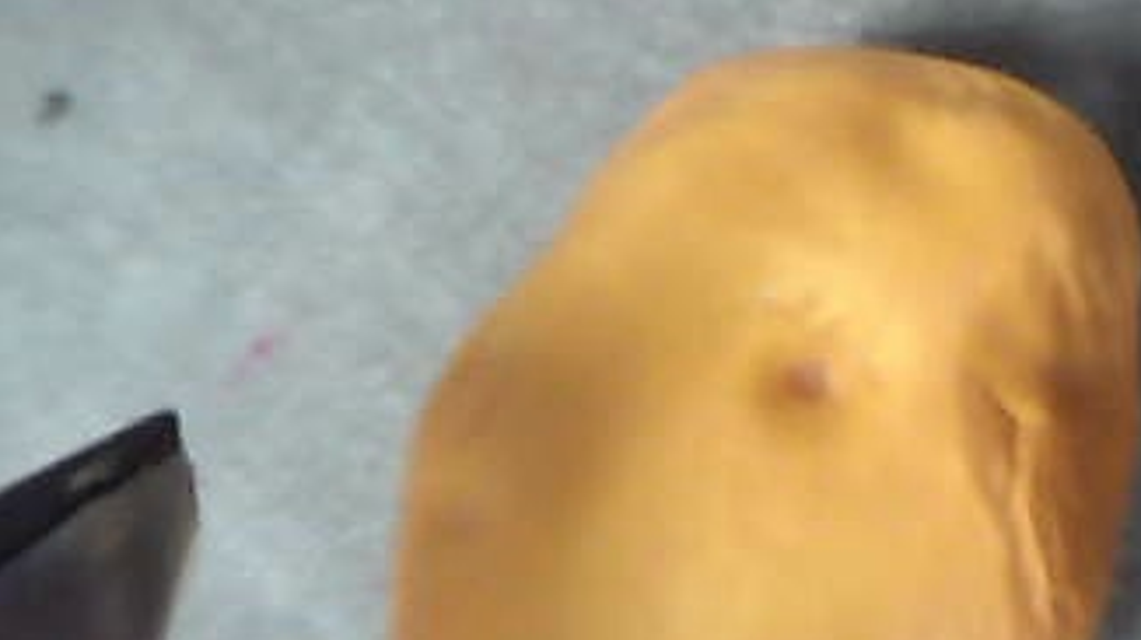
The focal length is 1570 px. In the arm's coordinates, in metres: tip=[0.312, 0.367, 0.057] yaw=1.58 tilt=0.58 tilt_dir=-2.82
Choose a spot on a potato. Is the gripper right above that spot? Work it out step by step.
Potato: pixel (775, 491)
Spot straight below the gripper: (747, 456)
Offset right in the image ≈ 0.004 m
Offset up in the image ≈ -0.002 m
Image right, in the arm's axes = (cos(yaw), sin(yaw)) = (cos(1.58), sin(1.58)) = (-0.009, 1.000)
Image up, in the arm's axes = (-sin(yaw), cos(yaw)) = (-1.000, -0.009)
Move = offset right × image right + offset up × image up = 0.004 × (-0.009, 1.000) + (-0.002) × (-1.000, -0.009) = (0.002, 0.004) m
Target = tip + move = (0.312, 0.367) + (0.002, 0.004) = (0.314, 0.371) m
Distance to move = √(0.002² + 0.004²) = 0.004 m
Lined up (within 0.02 m)? 0.004 < 0.02, so yes
